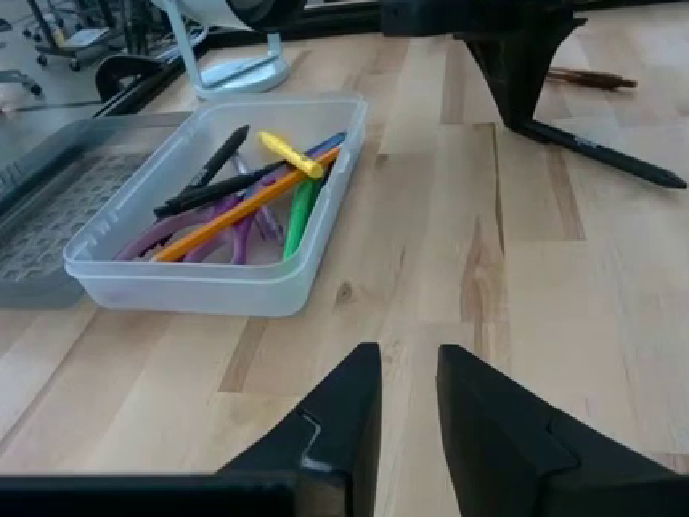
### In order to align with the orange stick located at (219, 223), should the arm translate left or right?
left

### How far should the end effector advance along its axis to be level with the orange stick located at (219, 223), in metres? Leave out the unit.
0.191

